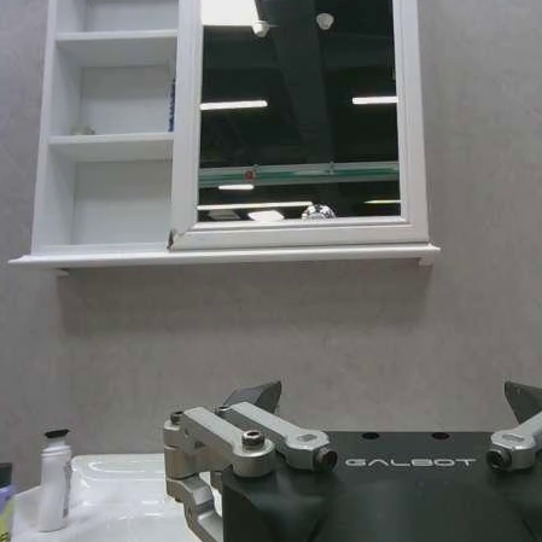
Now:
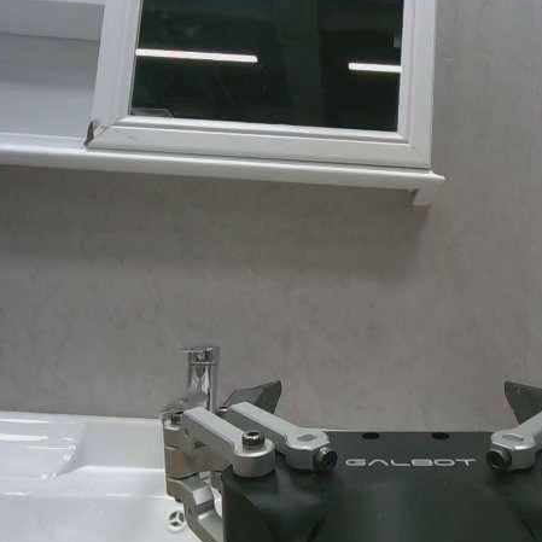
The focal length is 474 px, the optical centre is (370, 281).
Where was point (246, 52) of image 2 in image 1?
[279, 164]
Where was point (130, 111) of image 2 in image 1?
[198, 220]
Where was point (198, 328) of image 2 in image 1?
[259, 378]
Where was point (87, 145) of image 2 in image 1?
[169, 248]
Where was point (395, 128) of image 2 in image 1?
[398, 214]
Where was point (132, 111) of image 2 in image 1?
[199, 219]
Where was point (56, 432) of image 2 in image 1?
[159, 468]
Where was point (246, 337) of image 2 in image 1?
[297, 382]
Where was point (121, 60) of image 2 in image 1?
[187, 182]
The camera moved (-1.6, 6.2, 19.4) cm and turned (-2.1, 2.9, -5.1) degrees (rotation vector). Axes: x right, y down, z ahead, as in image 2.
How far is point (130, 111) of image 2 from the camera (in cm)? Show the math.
In image 1: (198, 220)
Lens distortion: small
With the camera's turn undone = (198, 220) rotated by (2.1, -2.9, 5.1) degrees = (176, 184)
Disparity in y = 184 - 111 = 73 px
Pixels from centre = 184 - 281 = -97 px
Depth = (focal length * move down - pixels from centre * move ahead) / disparity = (474 * 6.2 - (-97) * 19.4) / 73 = (2938.8 - (-1881.8)) / 73 = 4820.6 / 73 = 66.0 cm
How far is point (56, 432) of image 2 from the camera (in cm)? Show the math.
In image 1: (159, 468)
Lens distortion: small
With the camera's turn undone = (159, 468) rotated by (2.1, -2.9, 5.1) degrees = (117, 432)
Disparity in x = 117 - 56 = 61 px
Pixels from centre = 117 - 370 = -253 px
Depth = (focal length * move right - pixels from centre * move ahead) / disparity = (474 * (-1.6) - (-253) * 19.4) / 61 = (-758.4 - (-4908.2)) / 61 = 4149.8 / 61 = 68.0 cm
